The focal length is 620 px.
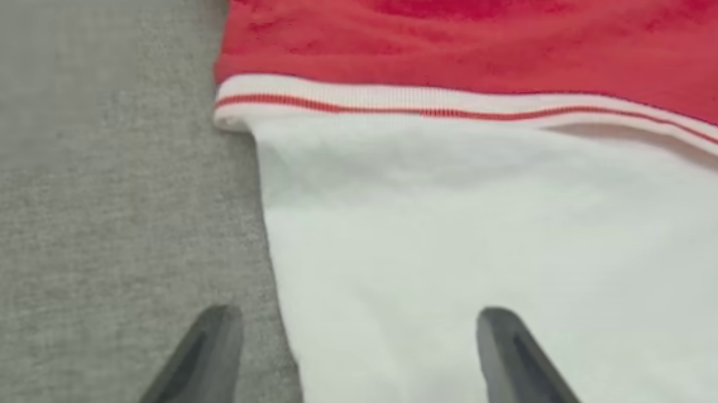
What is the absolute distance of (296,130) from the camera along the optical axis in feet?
0.510

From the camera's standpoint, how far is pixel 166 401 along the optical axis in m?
0.082

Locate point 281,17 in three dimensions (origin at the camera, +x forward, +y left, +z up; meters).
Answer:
(0.195, 0.023, 0.055)

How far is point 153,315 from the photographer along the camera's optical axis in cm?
12.6

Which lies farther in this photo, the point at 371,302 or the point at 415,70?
the point at 415,70

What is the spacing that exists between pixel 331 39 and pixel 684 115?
0.103 metres

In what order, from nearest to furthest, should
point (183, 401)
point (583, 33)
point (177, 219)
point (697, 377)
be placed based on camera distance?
point (183, 401)
point (697, 377)
point (177, 219)
point (583, 33)

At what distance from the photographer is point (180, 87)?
0.184 meters

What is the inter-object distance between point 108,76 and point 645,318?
15.9 cm

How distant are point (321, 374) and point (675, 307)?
8.2cm

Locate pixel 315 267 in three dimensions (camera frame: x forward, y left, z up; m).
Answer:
(0.136, 0.010, -0.015)

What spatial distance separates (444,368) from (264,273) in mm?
44

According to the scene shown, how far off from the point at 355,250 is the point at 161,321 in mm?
45

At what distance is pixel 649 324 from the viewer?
132 millimetres

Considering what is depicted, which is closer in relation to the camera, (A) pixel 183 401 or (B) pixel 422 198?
(A) pixel 183 401

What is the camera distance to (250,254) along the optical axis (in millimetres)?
139

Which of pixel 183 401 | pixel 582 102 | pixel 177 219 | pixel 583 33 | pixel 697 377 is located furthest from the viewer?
pixel 583 33

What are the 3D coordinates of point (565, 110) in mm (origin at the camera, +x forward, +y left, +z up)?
(170, -56, 24)

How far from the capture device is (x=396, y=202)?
0.151 m

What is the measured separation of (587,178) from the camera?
0.517 ft

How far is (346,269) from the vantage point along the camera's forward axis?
0.136 meters

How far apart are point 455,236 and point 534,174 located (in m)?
0.029

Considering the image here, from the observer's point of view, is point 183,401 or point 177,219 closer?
point 183,401
